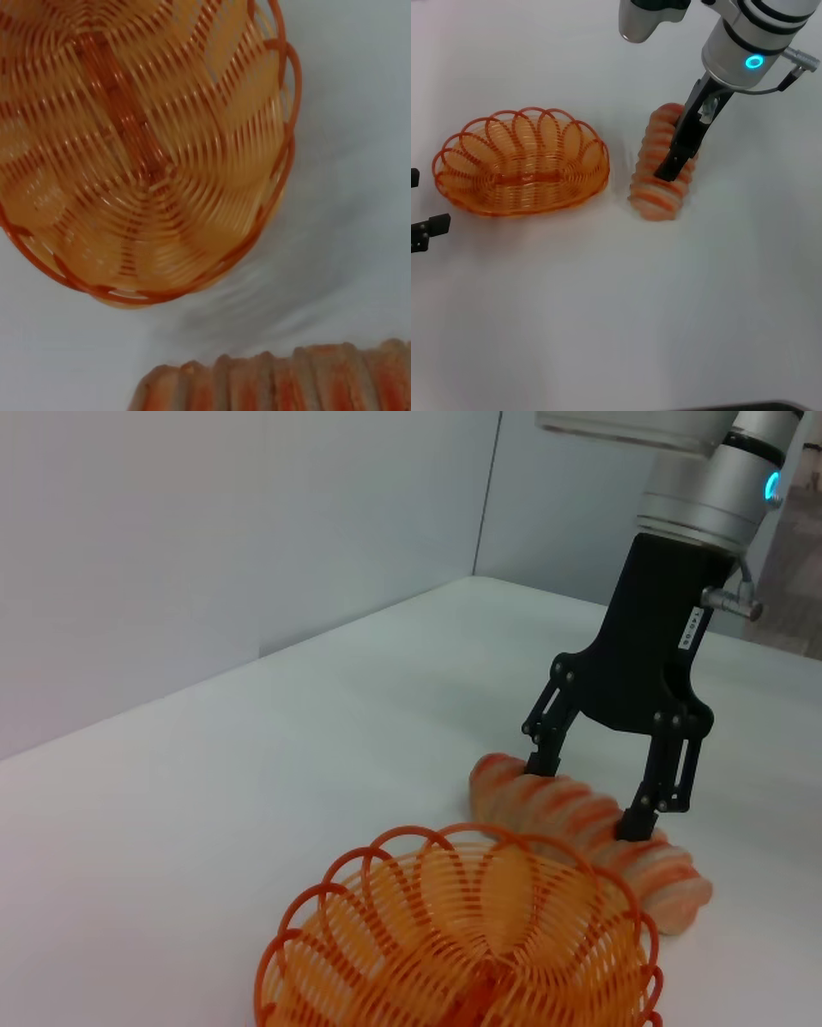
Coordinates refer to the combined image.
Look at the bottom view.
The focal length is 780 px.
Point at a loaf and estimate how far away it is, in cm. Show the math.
Position in the image: (577, 825)
Edge pixels: (474, 768), (704, 905)
Size in pixels = √((704 - 474)² + (905 - 768)²) = 268 px
Actual size ≈ 13.0 cm
Distance = focal length · actual size / size in pixels = 780 · 13.0 / 268 = 37.8 cm
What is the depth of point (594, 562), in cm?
85.8
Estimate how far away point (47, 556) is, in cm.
42.0
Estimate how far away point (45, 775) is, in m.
0.431
